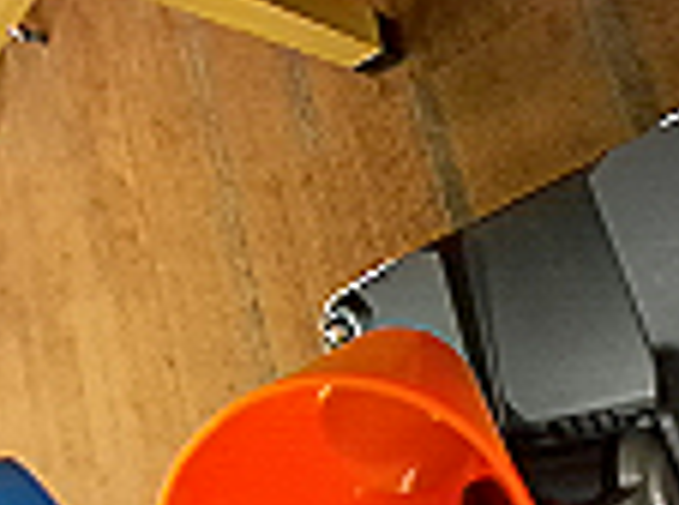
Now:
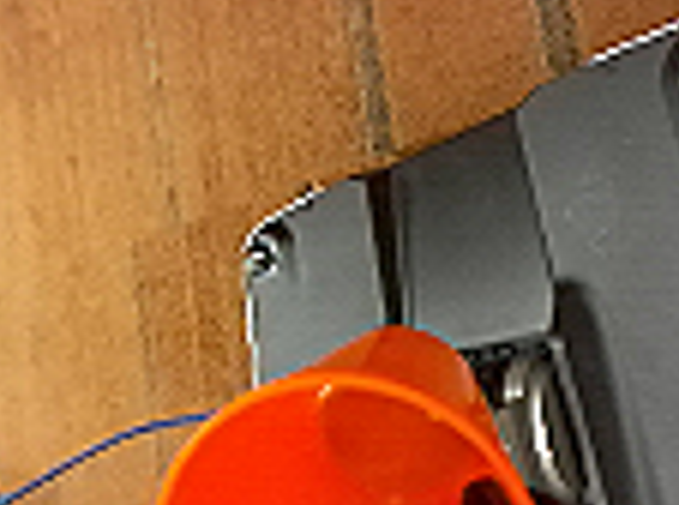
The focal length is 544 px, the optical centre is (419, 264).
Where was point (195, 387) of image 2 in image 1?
hidden
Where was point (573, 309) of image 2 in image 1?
[677, 378]
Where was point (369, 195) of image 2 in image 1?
[445, 265]
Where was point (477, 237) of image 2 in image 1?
[561, 301]
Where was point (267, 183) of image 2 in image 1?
[329, 243]
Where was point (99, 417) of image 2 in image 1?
hidden
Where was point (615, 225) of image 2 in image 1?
out of view
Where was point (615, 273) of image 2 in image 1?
out of view
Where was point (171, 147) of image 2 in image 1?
[233, 214]
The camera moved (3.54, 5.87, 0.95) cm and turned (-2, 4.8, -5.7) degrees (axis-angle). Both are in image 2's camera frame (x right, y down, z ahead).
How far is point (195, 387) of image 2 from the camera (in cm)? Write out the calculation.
Match in image 1: hidden, so can't triangulate
Depth ≈ 128.1 cm
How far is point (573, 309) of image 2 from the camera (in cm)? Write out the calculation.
Match in image 1: (677, 378)
Lens distortion: small
With the camera's turn undone = (677, 378) rotated by (2, -4.8, 5.7) degrees = (611, 377)
Parallax in y = 377 − 309 = 68 px
Pixels from centre = 377 − 264 = 113 px
Depth = (focal length × move down − pixels from centre × move ahead) / parallax = (544 × 5.87 − 113 × 0.95) / 68 = (3193.28 − 107.35) / 68 = 3085.93 / 68 = 45.4 cm
